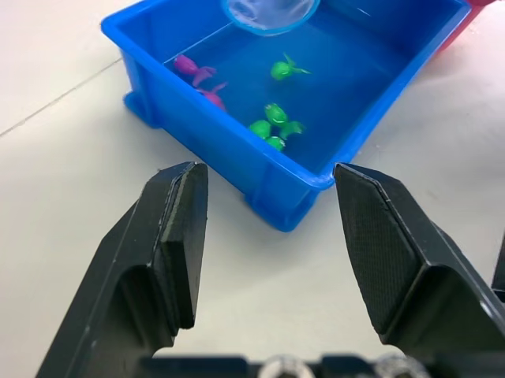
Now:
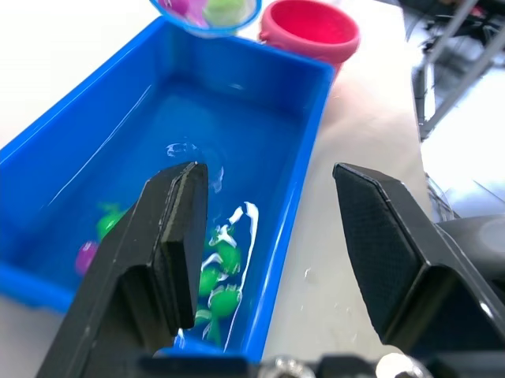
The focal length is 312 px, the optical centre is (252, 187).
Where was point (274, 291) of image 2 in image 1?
hidden
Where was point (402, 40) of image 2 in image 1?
out of view
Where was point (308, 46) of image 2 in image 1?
out of view
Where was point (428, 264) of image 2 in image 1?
on the gripper
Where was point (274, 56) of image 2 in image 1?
out of view
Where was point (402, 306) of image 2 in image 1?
on the gripper
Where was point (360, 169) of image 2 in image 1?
on the gripper
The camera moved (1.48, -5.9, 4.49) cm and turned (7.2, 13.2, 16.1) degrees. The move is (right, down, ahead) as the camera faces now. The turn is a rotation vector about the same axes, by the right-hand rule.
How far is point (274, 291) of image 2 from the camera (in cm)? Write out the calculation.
In image 1: hidden, so can't triangulate
Depth by eye ≈ 17.2 cm
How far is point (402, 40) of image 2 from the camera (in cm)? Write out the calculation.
In image 1: out of view, so can't triangulate
Depth by eye ≈ 57.3 cm
